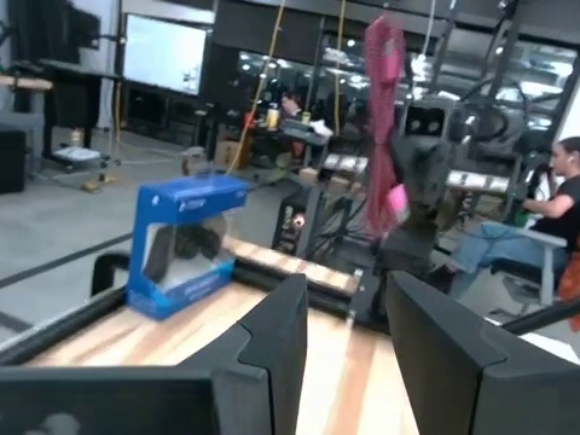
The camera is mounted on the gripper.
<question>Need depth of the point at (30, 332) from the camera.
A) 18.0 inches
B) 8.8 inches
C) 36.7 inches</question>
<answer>A</answer>
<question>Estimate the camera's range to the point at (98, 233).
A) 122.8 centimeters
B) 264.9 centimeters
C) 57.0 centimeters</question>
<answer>B</answer>
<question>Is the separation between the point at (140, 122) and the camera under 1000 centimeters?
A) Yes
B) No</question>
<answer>A</answer>
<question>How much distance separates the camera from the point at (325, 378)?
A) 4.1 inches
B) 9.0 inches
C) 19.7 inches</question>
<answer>C</answer>
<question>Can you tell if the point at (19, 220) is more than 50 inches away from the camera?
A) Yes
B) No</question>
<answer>A</answer>
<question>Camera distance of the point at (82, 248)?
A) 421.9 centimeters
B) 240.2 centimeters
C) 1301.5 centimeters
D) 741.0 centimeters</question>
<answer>B</answer>
